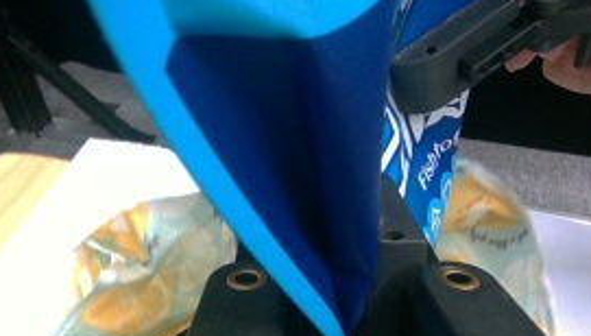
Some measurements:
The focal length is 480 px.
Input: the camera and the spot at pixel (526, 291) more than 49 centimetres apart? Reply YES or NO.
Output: NO
